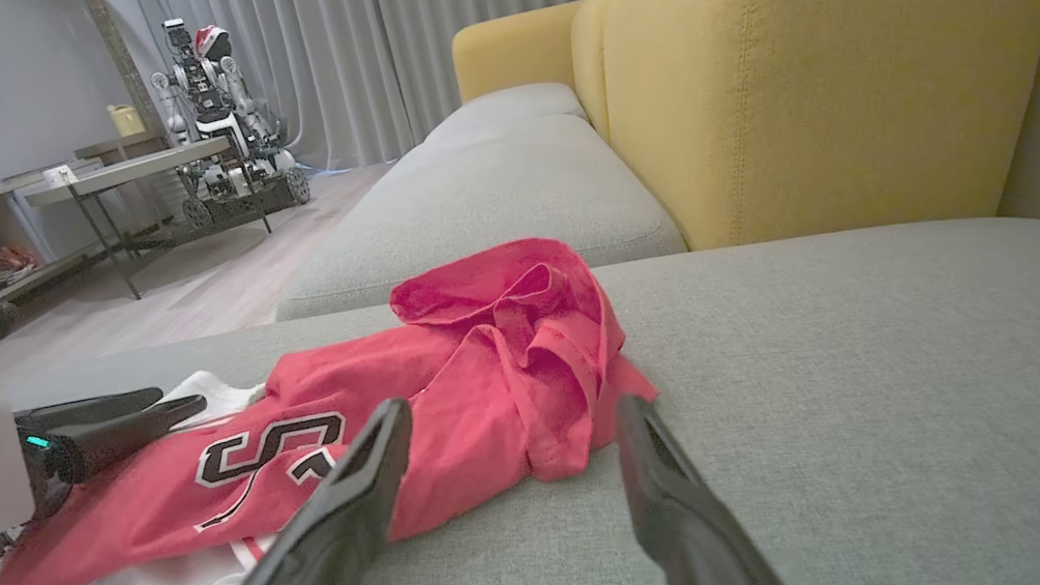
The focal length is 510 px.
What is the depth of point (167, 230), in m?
2.854
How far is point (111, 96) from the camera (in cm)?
281.3
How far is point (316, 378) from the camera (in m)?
0.263
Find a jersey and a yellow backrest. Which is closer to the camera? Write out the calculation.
Jersey: pixel (473, 389), depth: about 25.8 cm
Yellow backrest: pixel (772, 87), depth: about 47.5 cm
Depths: 25.8 < 47.5
Answer: jersey
